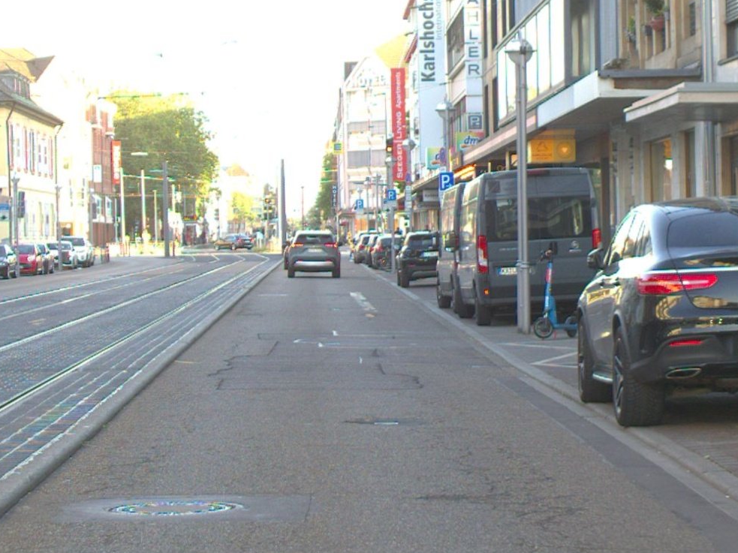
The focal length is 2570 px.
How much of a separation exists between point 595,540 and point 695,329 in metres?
6.28

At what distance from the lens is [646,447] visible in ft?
60.1

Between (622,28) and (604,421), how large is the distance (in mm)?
36855

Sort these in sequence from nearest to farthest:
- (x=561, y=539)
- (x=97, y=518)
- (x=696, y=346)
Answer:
(x=561, y=539) → (x=97, y=518) → (x=696, y=346)

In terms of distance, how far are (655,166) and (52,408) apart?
107 ft

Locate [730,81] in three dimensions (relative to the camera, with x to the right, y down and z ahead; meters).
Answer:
(5.90, -3.17, 42.13)

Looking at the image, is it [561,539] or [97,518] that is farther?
[97,518]

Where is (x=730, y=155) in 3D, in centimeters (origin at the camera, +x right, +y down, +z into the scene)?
(592, -196, 4221)

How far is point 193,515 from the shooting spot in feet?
45.9

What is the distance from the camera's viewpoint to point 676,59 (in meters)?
48.9

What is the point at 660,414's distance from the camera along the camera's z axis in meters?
19.4

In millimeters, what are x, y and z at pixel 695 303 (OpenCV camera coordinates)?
(2384, 196, 18828)

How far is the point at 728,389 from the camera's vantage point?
19.6 m

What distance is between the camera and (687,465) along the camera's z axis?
669 inches

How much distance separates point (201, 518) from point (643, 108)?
34091mm

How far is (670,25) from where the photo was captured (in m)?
49.4

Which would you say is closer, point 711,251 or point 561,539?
point 561,539

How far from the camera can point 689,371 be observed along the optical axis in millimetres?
18944

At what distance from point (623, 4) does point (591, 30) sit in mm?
886

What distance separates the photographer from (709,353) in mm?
18699

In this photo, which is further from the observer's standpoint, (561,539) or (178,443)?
(178,443)

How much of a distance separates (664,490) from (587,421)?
16.8 ft

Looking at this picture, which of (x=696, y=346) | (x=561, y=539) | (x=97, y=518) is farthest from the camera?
(x=696, y=346)
